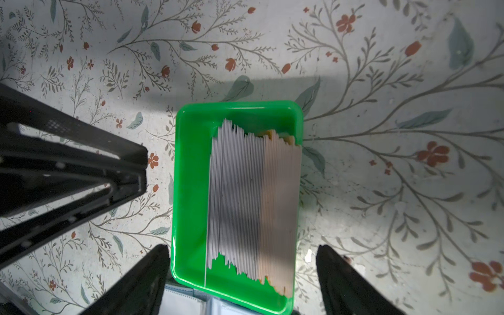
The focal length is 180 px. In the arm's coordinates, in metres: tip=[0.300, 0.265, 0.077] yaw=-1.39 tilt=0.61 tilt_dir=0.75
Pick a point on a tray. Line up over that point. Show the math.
Tray: at (191, 177)
Spot straight below the gripper: (251, 240)
Gap right in the picture ~ -0.057 m
Gap up in the picture ~ 0.034 m
Picture right, in the arm's axes = (cos(yaw), sin(yaw)) = (cos(-1.39), sin(-1.39)) = (0.180, -0.984)
Picture up, in the arm's axes = (-sin(yaw), cos(yaw)) = (0.984, 0.180)
Move = gap right * picture right + gap up * picture up = -0.057 * (0.180, -0.984) + 0.034 * (0.984, 0.180) = (0.023, 0.062) m
New position = tip + move = (0.300, 0.265) + (0.023, 0.062) = (0.323, 0.327) m
Length of the move = sqrt(0.023**2 + 0.062**2) = 0.066 m
Lined up already (within 0.02 m)? 0.066 >= 0.02, so no
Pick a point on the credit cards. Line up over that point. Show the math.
Credit cards: at (240, 196)
Spot straight below the gripper: (251, 240)
Gap right in the picture ~ -0.007 m
Gap up in the picture ~ 0.026 m
Picture right, in the arm's axes = (cos(yaw), sin(yaw)) = (cos(-1.39), sin(-1.39)) = (0.180, -0.984)
Picture up, in the arm's axes = (-sin(yaw), cos(yaw)) = (0.984, 0.180)
Move = gap right * picture right + gap up * picture up = -0.007 * (0.180, -0.984) + 0.026 * (0.984, 0.180) = (0.024, 0.012) m
New position = tip + move = (0.300, 0.265) + (0.024, 0.012) = (0.324, 0.277) m
Length of the move = sqrt(0.024**2 + 0.012**2) = 0.027 m
Lined up already (within 0.02 m)? 0.027 >= 0.02, so no
